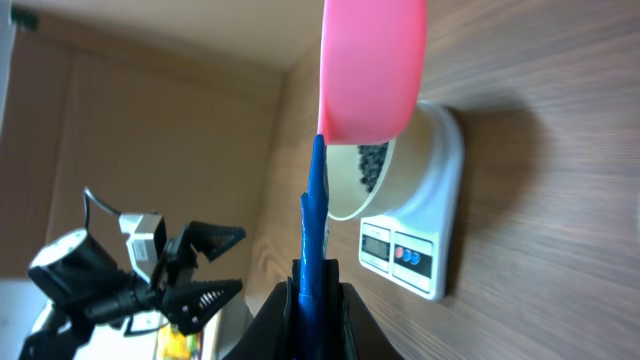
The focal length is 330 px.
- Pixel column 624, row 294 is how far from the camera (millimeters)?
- 206 millimetres
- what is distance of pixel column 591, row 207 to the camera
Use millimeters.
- 230 millimetres
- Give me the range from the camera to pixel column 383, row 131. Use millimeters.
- 128 millimetres
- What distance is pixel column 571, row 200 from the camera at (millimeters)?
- 242 millimetres
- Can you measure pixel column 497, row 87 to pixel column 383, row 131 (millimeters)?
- 253 millimetres
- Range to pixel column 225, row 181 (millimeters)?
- 1066 millimetres
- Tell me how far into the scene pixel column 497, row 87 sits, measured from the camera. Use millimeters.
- 318 millimetres
